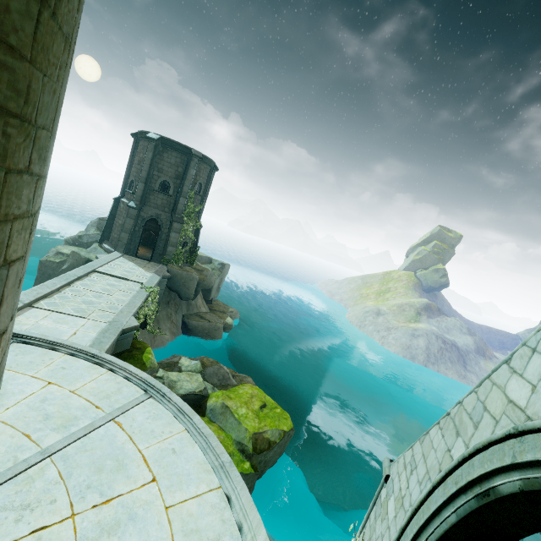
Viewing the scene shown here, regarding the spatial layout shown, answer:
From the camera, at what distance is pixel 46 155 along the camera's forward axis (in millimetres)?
2562

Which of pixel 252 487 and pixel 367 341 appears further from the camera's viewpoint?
pixel 367 341

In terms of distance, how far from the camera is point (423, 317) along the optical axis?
4628cm

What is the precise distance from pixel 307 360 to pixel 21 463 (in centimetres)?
3773

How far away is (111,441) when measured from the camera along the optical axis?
20.4ft

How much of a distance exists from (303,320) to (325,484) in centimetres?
3441

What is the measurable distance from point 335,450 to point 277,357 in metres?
18.6

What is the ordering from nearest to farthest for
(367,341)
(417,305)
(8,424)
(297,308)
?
(8,424), (367,341), (417,305), (297,308)

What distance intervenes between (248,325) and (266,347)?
12.3m

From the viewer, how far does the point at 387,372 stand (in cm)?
3603

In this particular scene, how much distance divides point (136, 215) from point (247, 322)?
37.1 metres

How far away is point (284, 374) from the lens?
3703 centimetres

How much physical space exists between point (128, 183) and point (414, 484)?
25.8m

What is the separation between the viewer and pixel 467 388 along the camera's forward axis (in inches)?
1411

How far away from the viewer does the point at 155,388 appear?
8.17 m

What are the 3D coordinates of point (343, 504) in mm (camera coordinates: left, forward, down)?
(-4874, 18031, 15580)

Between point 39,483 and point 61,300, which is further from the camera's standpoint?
point 61,300

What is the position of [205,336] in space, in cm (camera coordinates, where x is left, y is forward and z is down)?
(564, 2359, 571)

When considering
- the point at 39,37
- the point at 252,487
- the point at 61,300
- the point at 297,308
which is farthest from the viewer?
the point at 297,308

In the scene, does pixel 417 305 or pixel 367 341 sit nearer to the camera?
pixel 367 341

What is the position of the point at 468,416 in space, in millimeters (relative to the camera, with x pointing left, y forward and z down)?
(-2694, 3676, 1981)

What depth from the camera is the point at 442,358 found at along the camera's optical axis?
3866cm

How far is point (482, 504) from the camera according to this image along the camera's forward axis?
2939mm
